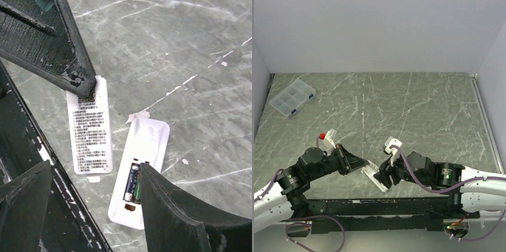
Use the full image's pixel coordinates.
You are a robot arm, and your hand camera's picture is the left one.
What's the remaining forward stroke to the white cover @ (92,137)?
1.1cm
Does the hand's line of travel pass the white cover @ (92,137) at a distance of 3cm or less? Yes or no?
yes
